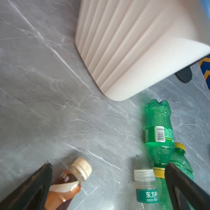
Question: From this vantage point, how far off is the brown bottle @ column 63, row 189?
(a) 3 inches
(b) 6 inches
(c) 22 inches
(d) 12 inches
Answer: b

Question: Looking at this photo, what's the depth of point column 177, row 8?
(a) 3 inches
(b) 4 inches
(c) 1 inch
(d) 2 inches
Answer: b

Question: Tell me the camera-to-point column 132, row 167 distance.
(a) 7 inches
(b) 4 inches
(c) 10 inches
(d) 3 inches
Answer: c

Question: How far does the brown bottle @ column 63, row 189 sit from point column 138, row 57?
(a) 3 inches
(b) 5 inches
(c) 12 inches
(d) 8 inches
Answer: d

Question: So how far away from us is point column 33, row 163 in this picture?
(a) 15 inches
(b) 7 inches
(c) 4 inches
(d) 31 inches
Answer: b

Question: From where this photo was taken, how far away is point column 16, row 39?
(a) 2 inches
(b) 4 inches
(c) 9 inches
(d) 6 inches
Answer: c

